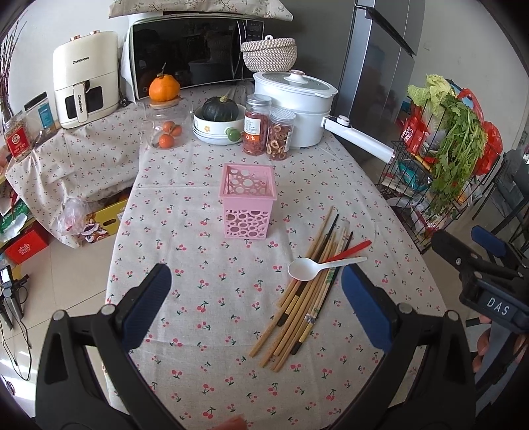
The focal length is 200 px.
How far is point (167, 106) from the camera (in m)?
0.429
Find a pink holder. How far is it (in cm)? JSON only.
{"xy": [247, 206], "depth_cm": 27.9}
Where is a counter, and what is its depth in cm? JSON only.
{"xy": [198, 265], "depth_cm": 29.6}
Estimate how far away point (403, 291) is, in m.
0.268
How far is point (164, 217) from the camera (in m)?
0.349
